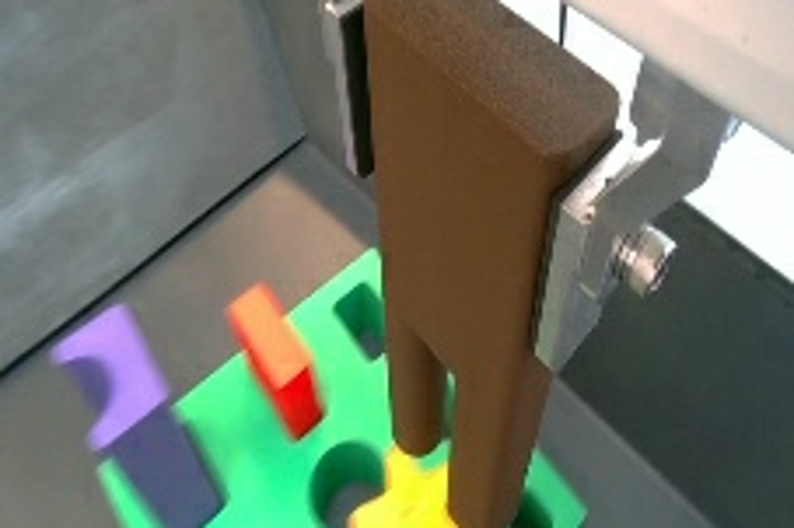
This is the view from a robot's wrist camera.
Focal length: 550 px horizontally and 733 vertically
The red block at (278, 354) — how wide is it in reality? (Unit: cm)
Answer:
About 3.2 cm.
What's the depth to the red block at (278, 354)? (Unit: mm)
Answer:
About 341 mm.
